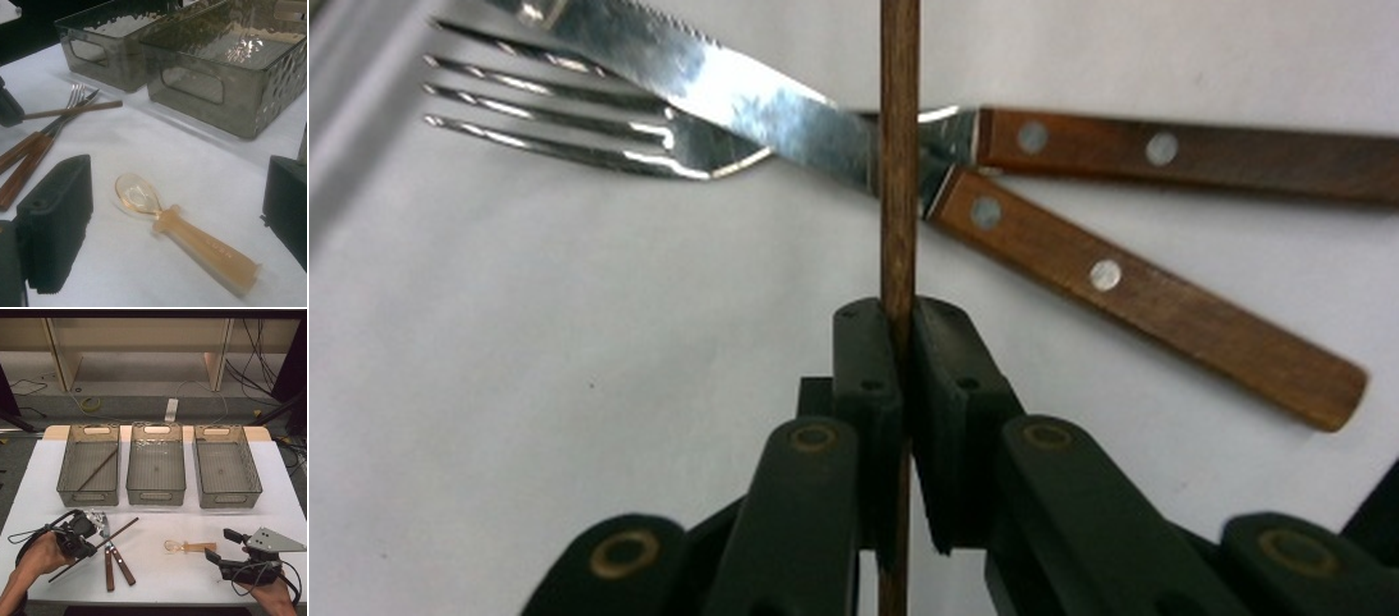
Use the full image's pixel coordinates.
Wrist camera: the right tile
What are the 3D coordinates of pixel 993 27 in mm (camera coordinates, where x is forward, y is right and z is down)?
(126, 30, -61)

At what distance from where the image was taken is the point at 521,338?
0.12 m

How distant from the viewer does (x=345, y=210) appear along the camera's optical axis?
0.12 metres

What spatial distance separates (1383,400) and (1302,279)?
0.03 metres

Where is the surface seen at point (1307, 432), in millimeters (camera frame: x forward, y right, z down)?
(131, 103, 28)

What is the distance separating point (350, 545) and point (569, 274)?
0.246 ft

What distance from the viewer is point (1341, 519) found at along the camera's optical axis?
0.432ft

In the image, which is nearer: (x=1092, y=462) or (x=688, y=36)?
(x=1092, y=462)

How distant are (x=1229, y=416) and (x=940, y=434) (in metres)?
0.09

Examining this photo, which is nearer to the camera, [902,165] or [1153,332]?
[902,165]

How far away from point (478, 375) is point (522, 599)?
5.0 cm

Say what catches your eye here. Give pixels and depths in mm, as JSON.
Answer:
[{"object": "knife", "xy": [721, 80], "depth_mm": 119}, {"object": "single dark wooden chopstick", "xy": [897, 144], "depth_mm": 84}, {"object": "fork", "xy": [588, 123], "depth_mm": 123}]

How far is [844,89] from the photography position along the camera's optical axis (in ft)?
0.41

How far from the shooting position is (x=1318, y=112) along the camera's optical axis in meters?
0.13

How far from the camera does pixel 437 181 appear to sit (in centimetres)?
12.2

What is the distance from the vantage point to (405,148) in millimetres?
122

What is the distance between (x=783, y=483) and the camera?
0.06 m

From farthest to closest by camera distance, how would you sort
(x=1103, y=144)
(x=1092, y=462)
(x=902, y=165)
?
(x=1103, y=144), (x=902, y=165), (x=1092, y=462)
